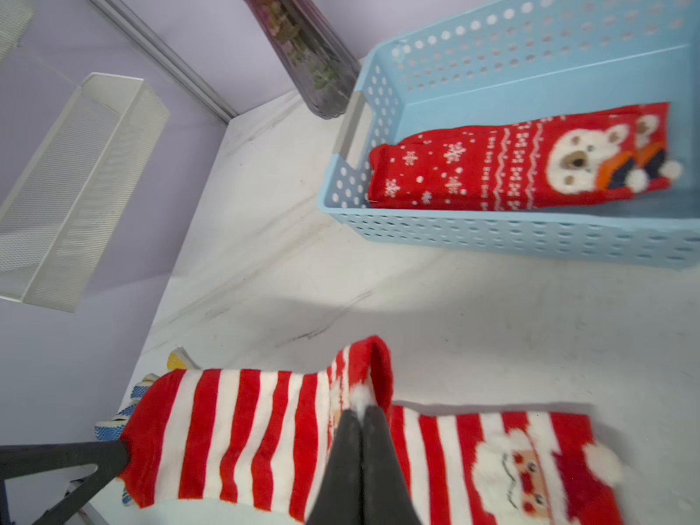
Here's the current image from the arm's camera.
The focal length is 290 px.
Say which is nearer to the lens: the blue basket at pixel (535, 236) or point (553, 69). Tell me briefly.
The blue basket at pixel (535, 236).

Out of point (641, 295) and the polar bear at pixel (582, 160), which is closer in? Tell me briefly.
Point (641, 295).

What's the distance to point (656, 179) from the camera position? Roughly is fine. Tell me briefly.
21 cm, roughly.

How far is it from the polar bear at pixel (582, 160) over to the blue basket at pixel (535, 236)? Roughly is fine. Tell me briefly.
~9 cm

hey which is further back, point (126, 307) or point (667, 438)
Tell me briefly.
It's point (126, 307).

Determine the distance from point (553, 69) to point (111, 61). Roughly is fine. Tell me briefly.
It's about 70 cm.

Which sits further from the lens, point (88, 192) or point (111, 61)? Tell me briefly.
Point (111, 61) is more distant.

Point (88, 192) and point (641, 295): distance? Roughly is fine. Tell me briefly.
It comes to 59 cm.

